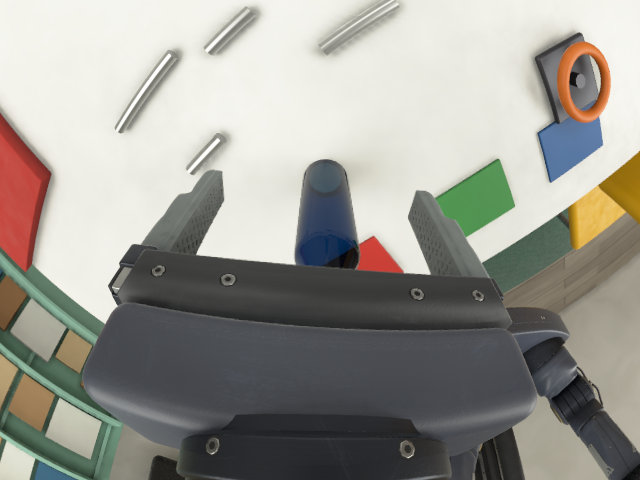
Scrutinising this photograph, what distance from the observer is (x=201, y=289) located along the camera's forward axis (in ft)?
0.221

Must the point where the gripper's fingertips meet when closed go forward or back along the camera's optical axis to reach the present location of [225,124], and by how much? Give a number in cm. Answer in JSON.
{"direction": "forward", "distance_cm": 13.2}

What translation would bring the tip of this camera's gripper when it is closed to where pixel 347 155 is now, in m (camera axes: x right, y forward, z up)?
(0.032, 0.157, 0.070)

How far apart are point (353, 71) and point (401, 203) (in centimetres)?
17.4

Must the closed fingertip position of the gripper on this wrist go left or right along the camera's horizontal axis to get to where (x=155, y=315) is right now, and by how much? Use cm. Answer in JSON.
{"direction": "left", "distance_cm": 3.8}

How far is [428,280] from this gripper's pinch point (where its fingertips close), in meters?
0.097

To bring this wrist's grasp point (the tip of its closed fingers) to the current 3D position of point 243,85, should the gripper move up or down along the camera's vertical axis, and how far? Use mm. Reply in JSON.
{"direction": "up", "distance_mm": 138}

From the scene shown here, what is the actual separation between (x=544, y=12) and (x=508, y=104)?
0.138 metres

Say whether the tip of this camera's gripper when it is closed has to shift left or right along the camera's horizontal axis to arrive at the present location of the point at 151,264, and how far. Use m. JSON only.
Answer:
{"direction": "left", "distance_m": 0.047}

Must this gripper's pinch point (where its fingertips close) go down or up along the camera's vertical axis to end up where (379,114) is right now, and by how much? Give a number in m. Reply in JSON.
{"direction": "up", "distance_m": 0.110}

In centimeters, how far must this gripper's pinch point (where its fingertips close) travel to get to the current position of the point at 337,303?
10.2

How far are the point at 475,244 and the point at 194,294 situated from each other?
0.428 metres

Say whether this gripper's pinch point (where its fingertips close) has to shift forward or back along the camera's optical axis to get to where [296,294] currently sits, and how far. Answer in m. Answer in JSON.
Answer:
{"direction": "back", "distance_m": 0.092}

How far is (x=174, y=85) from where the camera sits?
0.261 m

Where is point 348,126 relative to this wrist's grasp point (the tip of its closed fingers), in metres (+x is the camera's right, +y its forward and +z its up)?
(0.032, 0.135, 0.098)

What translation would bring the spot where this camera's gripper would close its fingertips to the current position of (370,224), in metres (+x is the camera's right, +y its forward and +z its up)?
(0.068, 0.215, -0.006)

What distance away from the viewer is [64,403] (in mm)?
1101

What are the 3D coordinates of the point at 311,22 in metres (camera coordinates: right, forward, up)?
(-0.008, 0.227, 0.215)

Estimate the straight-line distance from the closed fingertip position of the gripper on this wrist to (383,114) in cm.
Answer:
18.1

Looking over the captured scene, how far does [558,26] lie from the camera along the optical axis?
0.627ft
